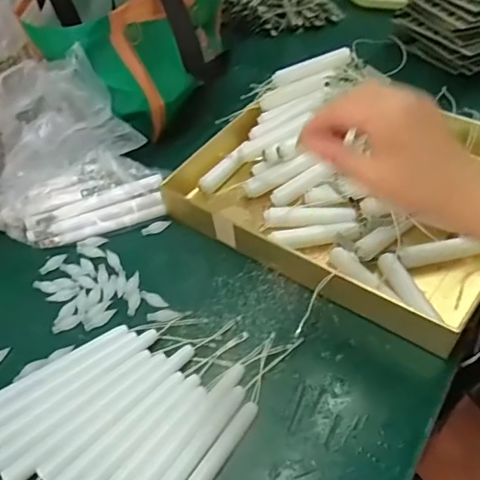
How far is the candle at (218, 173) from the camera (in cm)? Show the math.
Edges: (201, 191), (241, 154)
Real size ~ 5.9 cm
Size in the image = sqrt((241 - 201)**2 + (191 - 154)**2) = 54 px
Focal length ~ 480 px
Depth = focal length * real size / size in the image = 480 * 5.9 / 54 = 52.4 cm
